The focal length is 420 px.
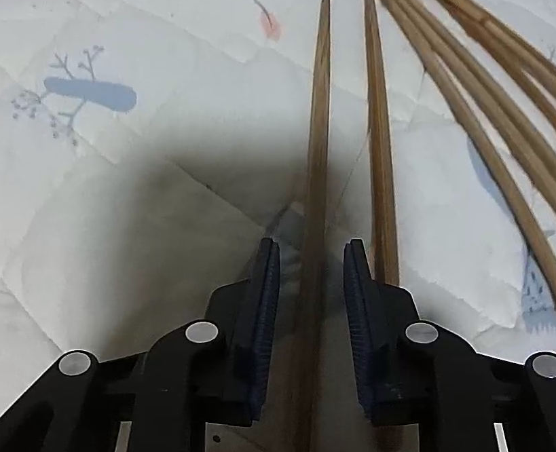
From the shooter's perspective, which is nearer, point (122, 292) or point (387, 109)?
point (122, 292)

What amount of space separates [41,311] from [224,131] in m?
0.096

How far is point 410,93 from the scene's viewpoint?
0.587 ft

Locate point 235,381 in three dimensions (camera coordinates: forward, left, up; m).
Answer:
(0.073, 0.008, -0.029)

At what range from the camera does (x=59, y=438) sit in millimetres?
53

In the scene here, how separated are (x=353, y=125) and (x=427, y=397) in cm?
12.3

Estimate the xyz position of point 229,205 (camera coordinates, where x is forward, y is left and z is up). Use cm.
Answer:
(14.5, 1.7, 0.7)

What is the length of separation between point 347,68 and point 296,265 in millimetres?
101

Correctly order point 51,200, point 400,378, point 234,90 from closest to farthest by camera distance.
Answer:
point 400,378
point 51,200
point 234,90

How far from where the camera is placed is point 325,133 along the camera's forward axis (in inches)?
6.41

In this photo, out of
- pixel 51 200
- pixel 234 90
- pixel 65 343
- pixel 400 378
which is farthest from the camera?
pixel 234 90

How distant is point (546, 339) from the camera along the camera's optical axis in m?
0.128

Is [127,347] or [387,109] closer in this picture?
[127,347]

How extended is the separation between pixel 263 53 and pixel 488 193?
119 mm

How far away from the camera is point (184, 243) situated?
13.6 centimetres

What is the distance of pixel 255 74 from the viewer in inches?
6.90

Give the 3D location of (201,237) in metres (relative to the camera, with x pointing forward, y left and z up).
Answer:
(0.138, 0.025, -0.004)

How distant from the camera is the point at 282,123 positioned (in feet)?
0.538

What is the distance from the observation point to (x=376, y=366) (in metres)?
0.075

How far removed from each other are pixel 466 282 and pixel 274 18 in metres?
0.156

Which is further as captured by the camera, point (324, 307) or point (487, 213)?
point (487, 213)

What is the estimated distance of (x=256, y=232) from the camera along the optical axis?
141 mm

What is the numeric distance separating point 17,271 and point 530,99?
0.246 metres
